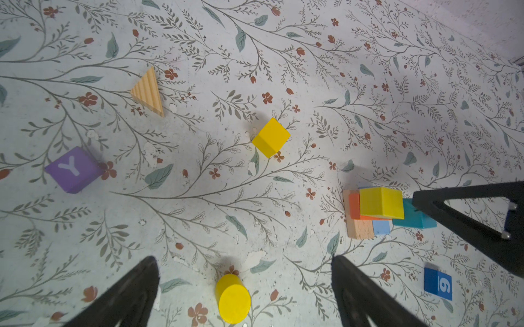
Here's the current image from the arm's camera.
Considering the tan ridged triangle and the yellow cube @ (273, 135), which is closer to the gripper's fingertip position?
the yellow cube
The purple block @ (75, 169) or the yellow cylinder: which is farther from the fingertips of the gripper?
the purple block
